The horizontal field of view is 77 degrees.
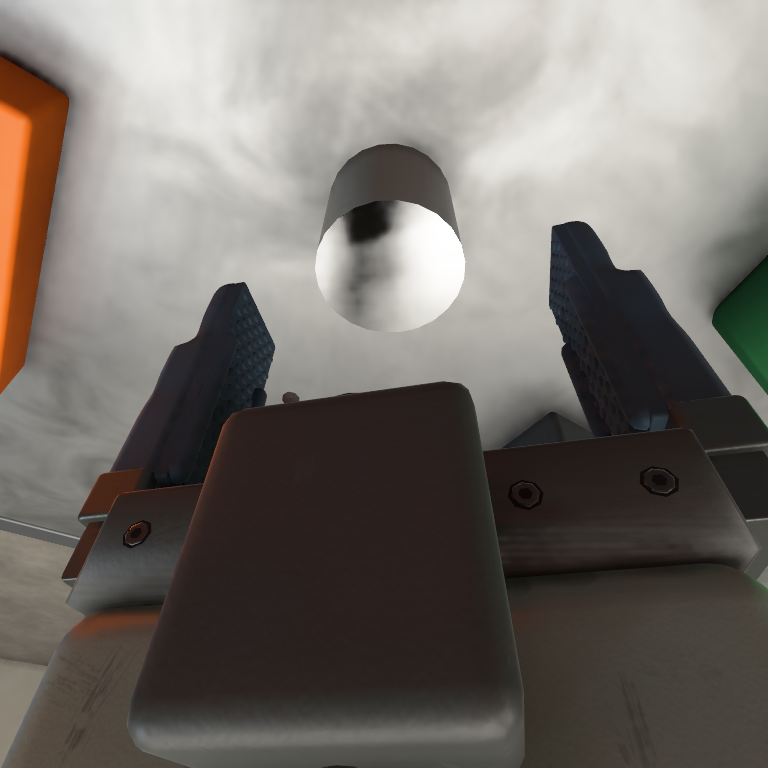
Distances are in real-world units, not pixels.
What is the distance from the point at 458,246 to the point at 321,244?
1.80 inches

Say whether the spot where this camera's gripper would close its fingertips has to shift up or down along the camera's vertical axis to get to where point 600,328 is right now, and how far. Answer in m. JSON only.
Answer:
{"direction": "down", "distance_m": 0.018}

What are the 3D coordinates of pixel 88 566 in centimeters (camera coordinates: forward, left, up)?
(7.4, 4.6, -2.8)

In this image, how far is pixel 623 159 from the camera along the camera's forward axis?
18.9 centimetres

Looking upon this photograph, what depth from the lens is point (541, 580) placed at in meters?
0.060

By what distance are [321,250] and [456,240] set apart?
0.148 feet

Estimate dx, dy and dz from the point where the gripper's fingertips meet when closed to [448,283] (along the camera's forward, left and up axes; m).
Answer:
(0.014, -0.018, 0.006)

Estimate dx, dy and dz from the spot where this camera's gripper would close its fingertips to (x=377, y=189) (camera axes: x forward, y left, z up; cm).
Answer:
(0.0, 0.7, 3.3)

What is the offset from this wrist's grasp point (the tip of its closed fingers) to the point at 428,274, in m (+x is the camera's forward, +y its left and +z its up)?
(0.011, -0.011, 0.008)

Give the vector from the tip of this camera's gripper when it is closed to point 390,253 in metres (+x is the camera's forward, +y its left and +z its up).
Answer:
(0.006, 0.003, 0.014)

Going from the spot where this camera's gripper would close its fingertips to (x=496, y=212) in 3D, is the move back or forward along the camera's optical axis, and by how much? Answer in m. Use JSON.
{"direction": "forward", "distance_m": 0.049}

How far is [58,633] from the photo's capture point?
9.952 ft

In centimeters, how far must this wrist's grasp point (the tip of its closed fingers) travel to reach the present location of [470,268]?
8.0

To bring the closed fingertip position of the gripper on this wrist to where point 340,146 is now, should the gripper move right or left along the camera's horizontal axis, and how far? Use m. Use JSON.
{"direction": "left", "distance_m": 0.022}

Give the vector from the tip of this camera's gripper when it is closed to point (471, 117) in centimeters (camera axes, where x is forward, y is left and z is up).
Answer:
(2.4, -2.8, 7.0)

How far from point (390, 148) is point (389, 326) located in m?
0.068

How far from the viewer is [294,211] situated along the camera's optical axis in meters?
0.205

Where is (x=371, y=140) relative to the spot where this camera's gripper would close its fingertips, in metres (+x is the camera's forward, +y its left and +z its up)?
(0.030, 0.010, 0.064)

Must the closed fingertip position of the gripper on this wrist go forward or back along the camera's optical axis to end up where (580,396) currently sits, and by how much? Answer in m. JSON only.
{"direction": "back", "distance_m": 0.033}

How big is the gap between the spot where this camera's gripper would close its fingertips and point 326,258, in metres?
0.029
